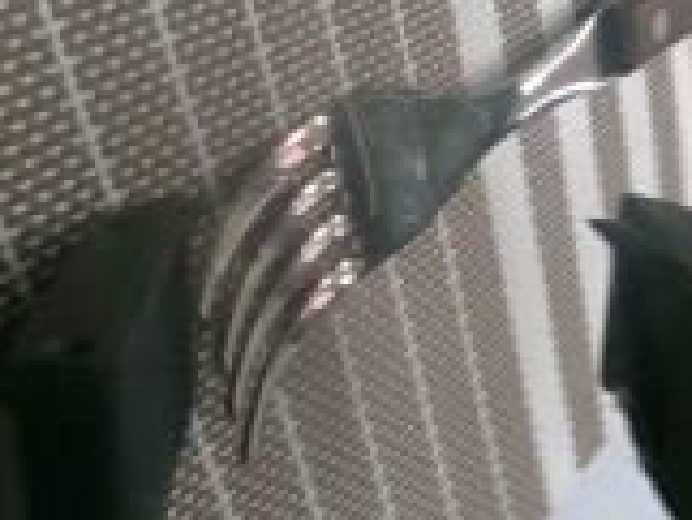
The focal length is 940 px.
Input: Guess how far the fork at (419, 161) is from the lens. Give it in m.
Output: 0.131 m
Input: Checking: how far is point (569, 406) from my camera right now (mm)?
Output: 177 mm
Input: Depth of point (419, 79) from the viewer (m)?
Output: 0.130 m
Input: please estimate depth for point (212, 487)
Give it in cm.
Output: 11.4 cm
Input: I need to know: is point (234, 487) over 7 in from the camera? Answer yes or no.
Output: No
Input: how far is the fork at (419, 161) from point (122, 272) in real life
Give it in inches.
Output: 2.6 in
